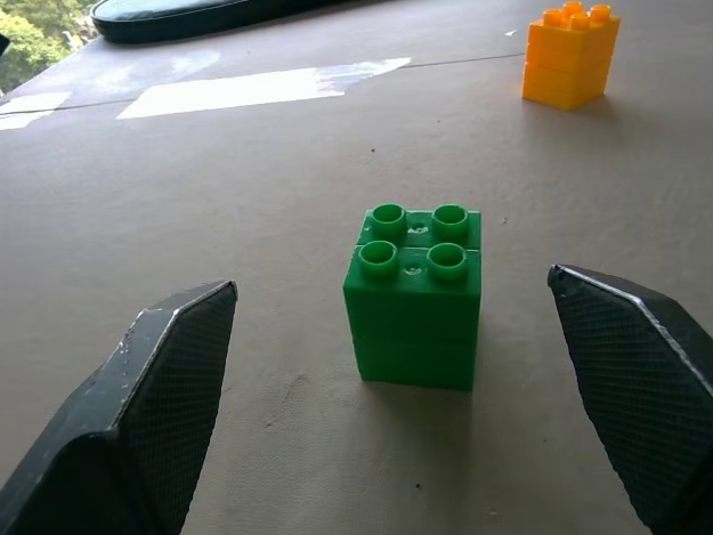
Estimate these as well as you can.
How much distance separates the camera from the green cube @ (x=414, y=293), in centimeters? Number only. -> 10.7
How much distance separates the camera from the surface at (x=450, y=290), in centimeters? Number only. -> 10.6
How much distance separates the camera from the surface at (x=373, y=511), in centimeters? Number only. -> 10.8
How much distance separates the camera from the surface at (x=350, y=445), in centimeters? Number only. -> 12.1
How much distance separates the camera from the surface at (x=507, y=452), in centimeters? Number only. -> 11.2
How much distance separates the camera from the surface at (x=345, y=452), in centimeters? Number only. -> 12.0
